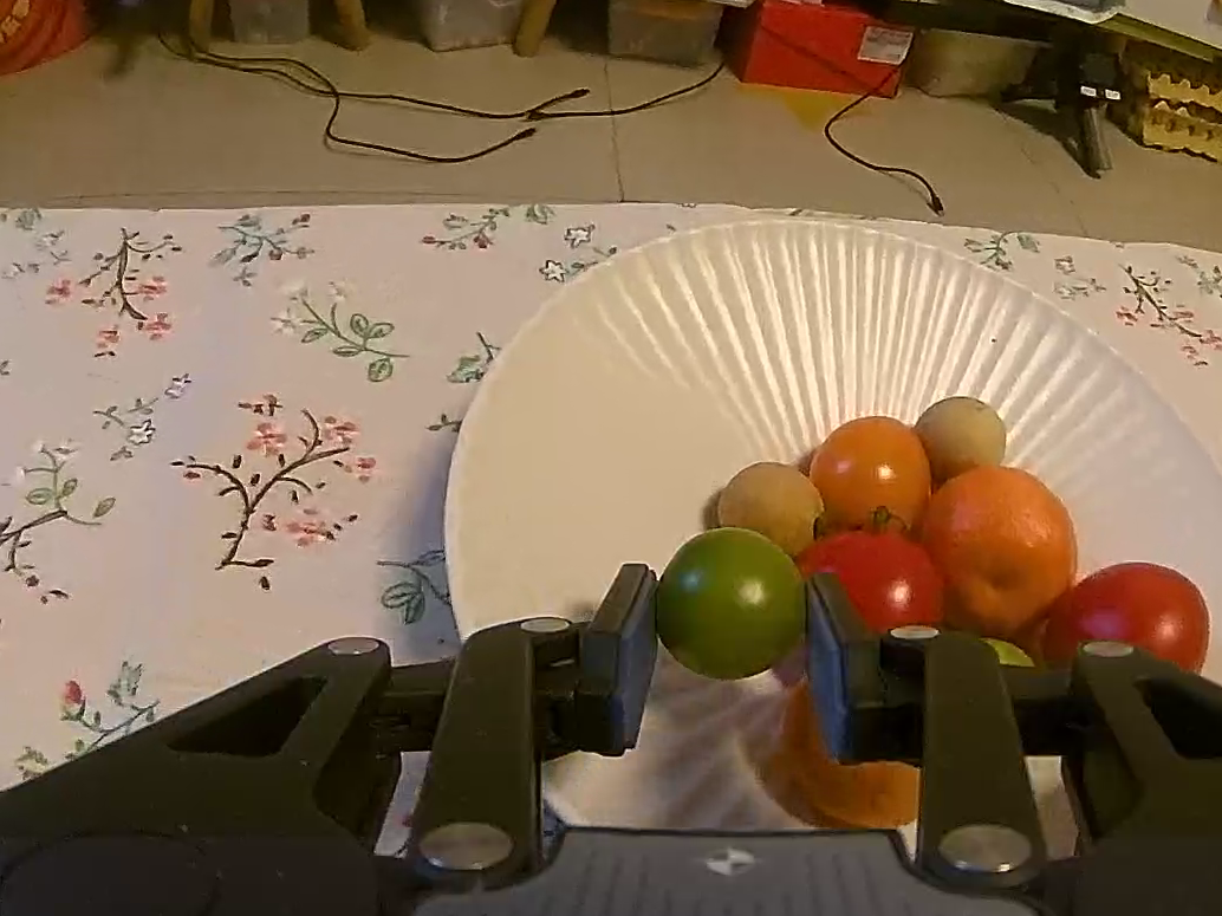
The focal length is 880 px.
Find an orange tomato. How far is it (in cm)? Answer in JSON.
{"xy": [869, 473], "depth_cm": 21.1}
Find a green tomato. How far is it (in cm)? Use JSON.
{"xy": [730, 595], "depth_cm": 14.0}
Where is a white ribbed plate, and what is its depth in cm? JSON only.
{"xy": [697, 355], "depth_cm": 23.1}
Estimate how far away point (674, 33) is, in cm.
106.0
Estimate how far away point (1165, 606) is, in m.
0.17
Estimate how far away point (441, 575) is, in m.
0.20
